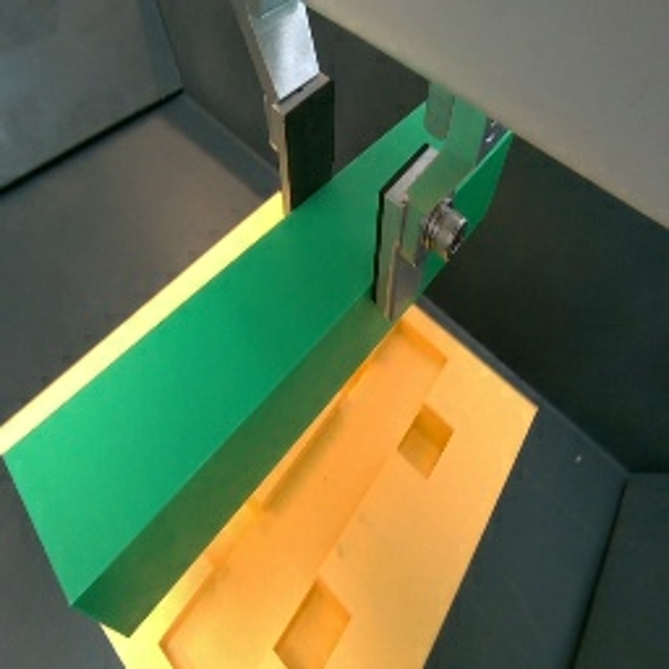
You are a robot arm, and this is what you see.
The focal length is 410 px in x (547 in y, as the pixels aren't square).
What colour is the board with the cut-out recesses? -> Yellow-orange
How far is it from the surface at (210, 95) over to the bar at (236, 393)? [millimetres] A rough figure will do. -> 426 mm
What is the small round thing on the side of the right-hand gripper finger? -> It is a metal bolt.
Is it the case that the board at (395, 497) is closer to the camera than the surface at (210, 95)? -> Yes
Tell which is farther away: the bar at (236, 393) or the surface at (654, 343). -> The surface at (654, 343)
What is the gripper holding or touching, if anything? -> The gripper is holding a long green block between its two fingers.
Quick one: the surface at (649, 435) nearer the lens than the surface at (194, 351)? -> No
